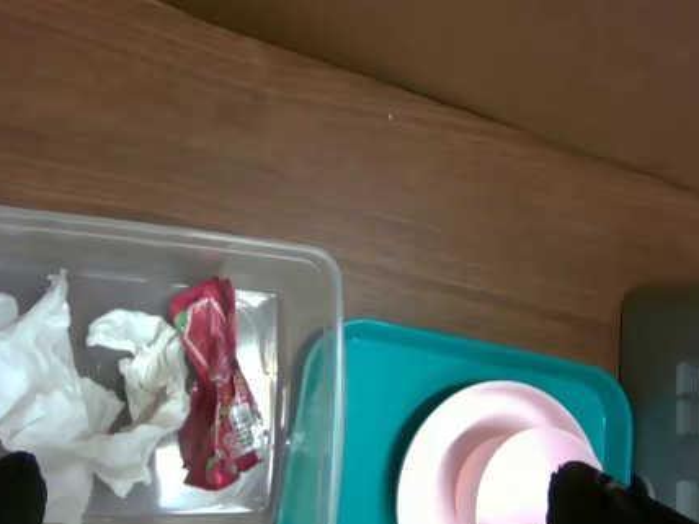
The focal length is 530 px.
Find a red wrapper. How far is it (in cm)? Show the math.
Location: (222, 430)
Edge pixels: (202, 284), (227, 485)
Span in pixels = sqrt((227 - 202)^2 + (485 - 284)^2) = 203 px
Physical span: about 13.1 cm
Depth = focal length * physical span / span in pixels = 530 * 13.1 / 203 = 34.2 cm
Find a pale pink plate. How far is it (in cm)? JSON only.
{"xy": [495, 408], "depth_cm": 42.8}
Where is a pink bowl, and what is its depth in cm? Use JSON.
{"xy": [534, 451], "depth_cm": 40.2}
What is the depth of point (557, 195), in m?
0.505
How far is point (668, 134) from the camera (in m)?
0.464
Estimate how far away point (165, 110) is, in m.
0.411
